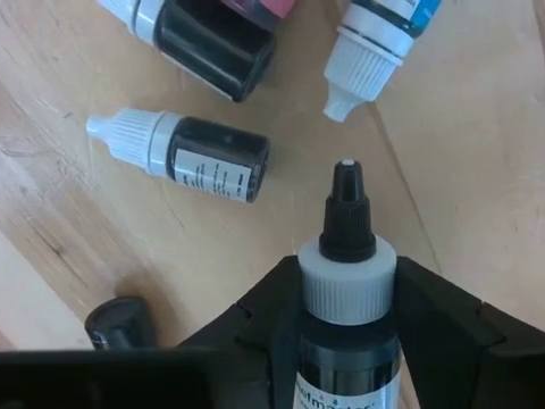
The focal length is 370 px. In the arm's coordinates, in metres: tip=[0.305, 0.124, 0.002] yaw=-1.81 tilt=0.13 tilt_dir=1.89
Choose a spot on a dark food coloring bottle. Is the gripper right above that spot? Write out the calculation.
Dark food coloring bottle: at (349, 339)
Spot straight below the gripper: (346, 269)
Error right in the picture: about 0.002 m
Error up in the picture: about -0.008 m
Picture right, in the arm's axes = (cos(yaw), sin(yaw)) = (cos(-1.81), sin(-1.81)) = (-0.237, -0.972)
Picture up, in the arm's axes = (-sin(yaw), cos(yaw)) = (0.972, -0.237)
Move = error right * picture right + error up * picture up = 0.002 * (-0.237, -0.972) + (-0.008) * (0.972, -0.237) = (-0.008, 0.000) m
Target = tip + move = (0.305, 0.124) + (-0.008, 0.000) = (0.297, 0.124) m
Distance to move = sqrt((-0.008)^2 + 0.000^2) = 0.008 m
Lined up (within 0.02 m)? 0.008 < 0.02, so yes
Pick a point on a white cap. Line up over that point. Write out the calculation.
White cap: at (136, 132)
Spot straight below the gripper: (346, 269)
Error right in the picture: about -0.055 m
Error up in the picture: about 0.040 m
Picture right, in the arm's axes = (cos(yaw), sin(yaw)) = (cos(-1.81), sin(-1.81)) = (-0.237, -0.972)
Picture up, in the arm's axes = (-sin(yaw), cos(yaw)) = (0.972, -0.237)
Move = error right * picture right + error up * picture up = -0.055 * (-0.237, -0.972) + 0.040 * (0.972, -0.237) = (0.052, 0.044) m
Target = tip + move = (0.305, 0.124) + (0.052, 0.044) = (0.357, 0.168) m
Distance to move = sqrt(0.052^2 + 0.044^2) = 0.068 m
Lined up before moving (within 0.02 m)? 0.068 >= 0.02, so no
